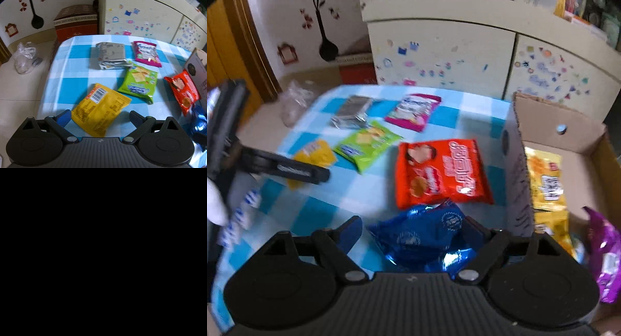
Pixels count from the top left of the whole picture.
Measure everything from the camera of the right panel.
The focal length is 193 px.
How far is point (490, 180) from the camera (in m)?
0.229
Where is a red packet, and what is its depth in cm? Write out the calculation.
Location: (440, 170)
Opposite edges: (395, 175), (484, 170)
Size in the image = √((484 - 395)² + (175 - 170)²) = 89 px
True size ≈ 10.1 cm
Distance = focal length · true size / size in the image = 193 · 10.1 / 89 = 21.9 cm
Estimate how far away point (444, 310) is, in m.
0.041
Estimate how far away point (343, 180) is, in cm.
24.5
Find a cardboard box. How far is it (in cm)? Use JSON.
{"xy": [516, 165], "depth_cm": 18.3}
